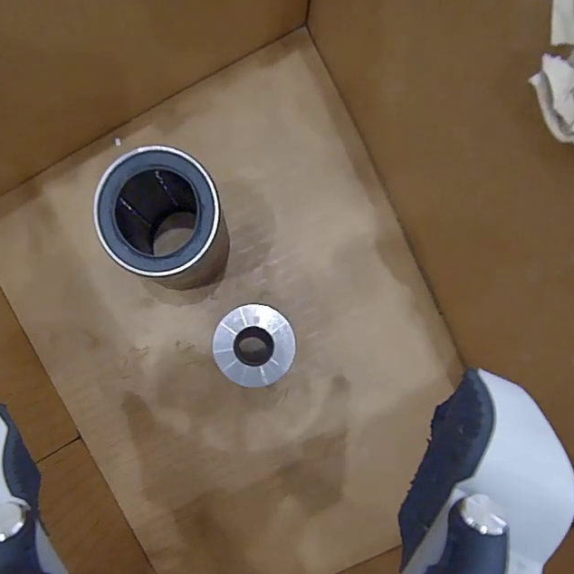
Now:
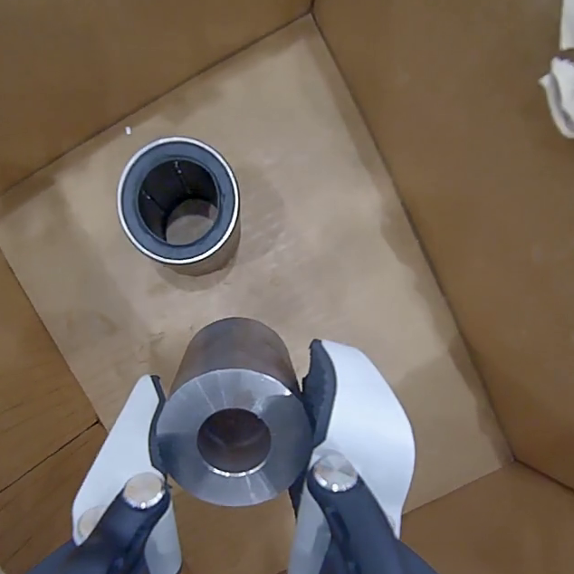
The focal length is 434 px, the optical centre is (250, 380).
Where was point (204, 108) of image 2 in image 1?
[194, 119]
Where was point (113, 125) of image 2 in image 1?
[104, 136]
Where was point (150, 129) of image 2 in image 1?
[139, 139]
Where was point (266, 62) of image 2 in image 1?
[260, 75]
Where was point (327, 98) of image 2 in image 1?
[321, 111]
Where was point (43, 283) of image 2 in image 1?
[28, 295]
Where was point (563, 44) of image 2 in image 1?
[555, 39]
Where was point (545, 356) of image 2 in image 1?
[546, 381]
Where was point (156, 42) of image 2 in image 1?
[142, 51]
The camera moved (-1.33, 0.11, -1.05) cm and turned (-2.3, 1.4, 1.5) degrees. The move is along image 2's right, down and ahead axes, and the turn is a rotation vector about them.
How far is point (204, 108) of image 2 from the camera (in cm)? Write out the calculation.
Match in image 1: (194, 119)
Lens distortion: too large to triangulate
Depth ~ 23.2 cm
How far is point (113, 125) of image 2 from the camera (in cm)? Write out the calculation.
Match in image 1: (104, 136)
Lens distortion: too large to triangulate
Depth ~ 23.4 cm
